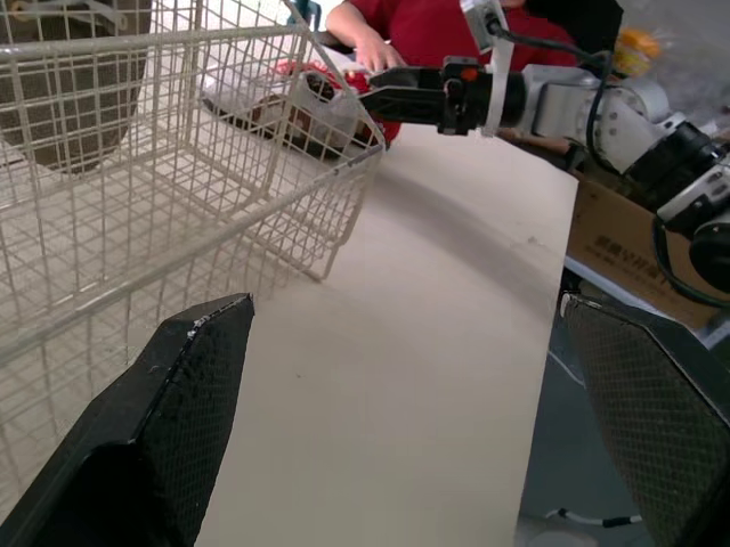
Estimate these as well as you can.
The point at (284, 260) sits 319 mm from the camera.
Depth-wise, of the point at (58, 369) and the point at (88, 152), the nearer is the point at (58, 369).
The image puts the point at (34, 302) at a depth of 229 mm.
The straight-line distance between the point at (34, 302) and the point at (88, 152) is 91 mm.
